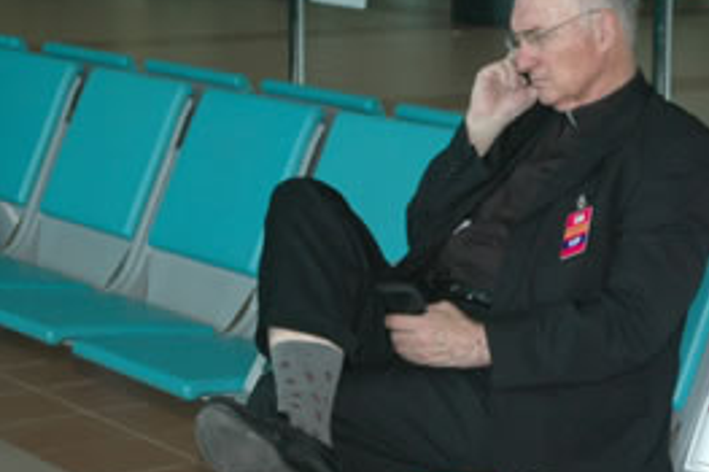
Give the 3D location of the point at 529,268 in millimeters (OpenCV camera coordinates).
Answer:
(294, 54, 3576)

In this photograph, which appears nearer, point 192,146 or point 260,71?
point 192,146

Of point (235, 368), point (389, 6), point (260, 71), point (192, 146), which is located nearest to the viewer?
point (235, 368)

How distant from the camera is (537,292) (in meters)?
3.54

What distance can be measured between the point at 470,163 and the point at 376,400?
1.93 ft

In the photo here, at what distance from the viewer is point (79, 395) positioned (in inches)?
224

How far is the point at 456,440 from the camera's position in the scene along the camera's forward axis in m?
3.48

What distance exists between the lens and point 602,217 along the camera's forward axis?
349cm

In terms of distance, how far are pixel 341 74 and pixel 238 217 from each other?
24.3 feet

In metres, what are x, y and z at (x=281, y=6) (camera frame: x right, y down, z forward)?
(-0.55, -1.75, 16.49)

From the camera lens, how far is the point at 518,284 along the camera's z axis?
3.58 metres

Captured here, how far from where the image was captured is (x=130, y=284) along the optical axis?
5.28 m

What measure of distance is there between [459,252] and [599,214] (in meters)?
0.37

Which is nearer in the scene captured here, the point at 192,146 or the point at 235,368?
the point at 235,368

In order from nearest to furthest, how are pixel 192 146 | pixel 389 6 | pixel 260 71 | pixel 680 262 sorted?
pixel 680 262 < pixel 192 146 < pixel 260 71 < pixel 389 6

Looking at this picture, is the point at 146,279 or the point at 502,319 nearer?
the point at 502,319

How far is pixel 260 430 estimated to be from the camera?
324 cm

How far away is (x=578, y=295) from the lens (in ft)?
11.4

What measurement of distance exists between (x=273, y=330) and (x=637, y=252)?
60 centimetres

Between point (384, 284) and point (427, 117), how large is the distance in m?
0.92

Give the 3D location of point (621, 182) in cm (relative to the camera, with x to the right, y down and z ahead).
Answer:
(44, -9, 350)

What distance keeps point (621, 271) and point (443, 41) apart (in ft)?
35.5

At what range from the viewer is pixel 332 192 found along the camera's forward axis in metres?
3.61
